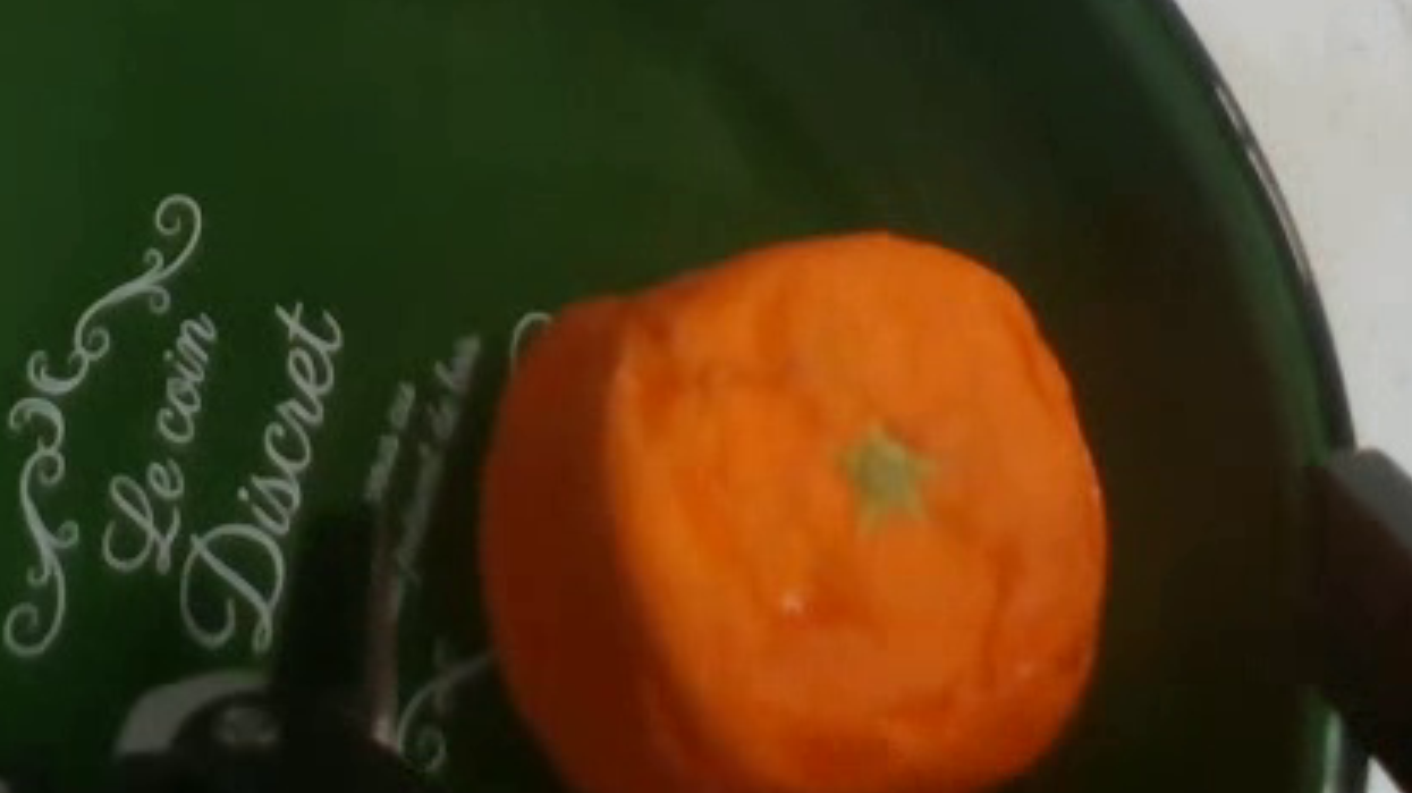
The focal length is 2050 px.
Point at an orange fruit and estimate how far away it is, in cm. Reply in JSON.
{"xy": [794, 539], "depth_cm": 18.9}
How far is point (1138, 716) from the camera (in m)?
0.226
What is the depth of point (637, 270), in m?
0.246
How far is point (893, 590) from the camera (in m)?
0.189
